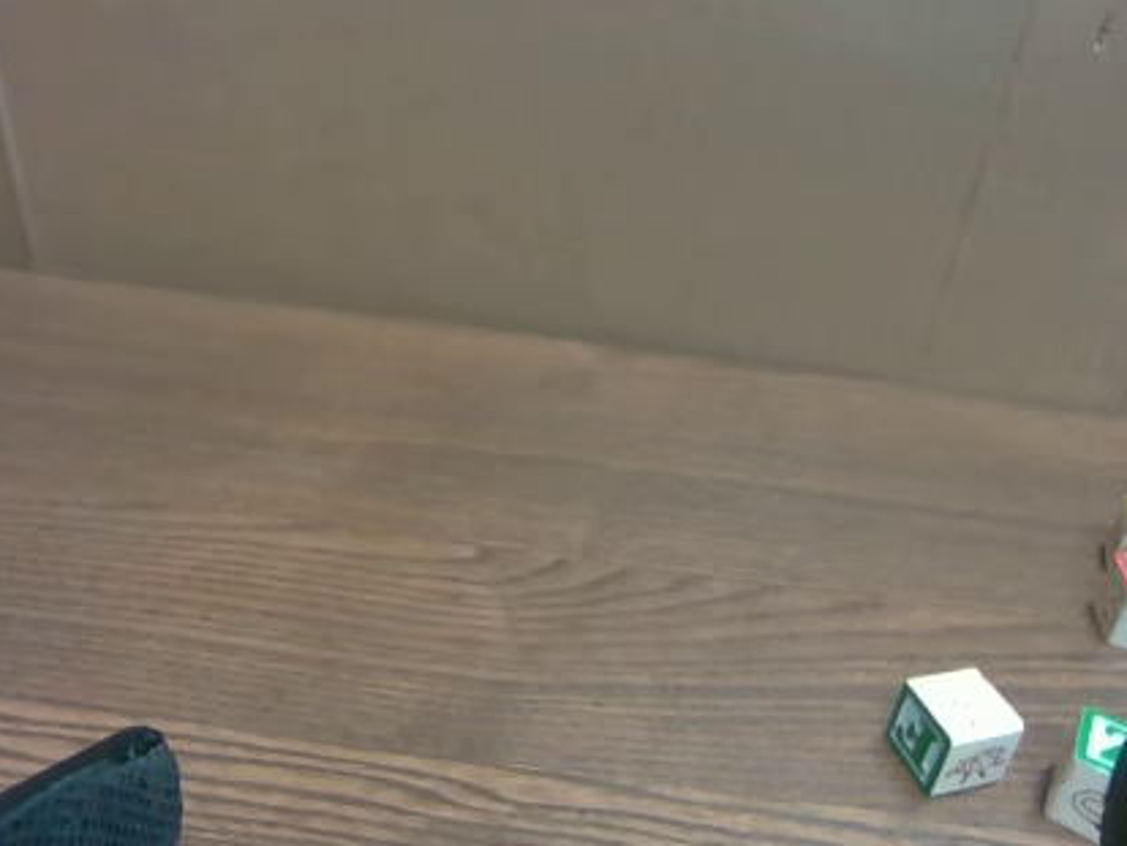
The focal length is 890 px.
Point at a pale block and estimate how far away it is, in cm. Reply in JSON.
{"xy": [956, 727], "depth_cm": 29.6}
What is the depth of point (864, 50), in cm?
51.6
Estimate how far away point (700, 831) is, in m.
0.285
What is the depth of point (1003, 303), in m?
0.583
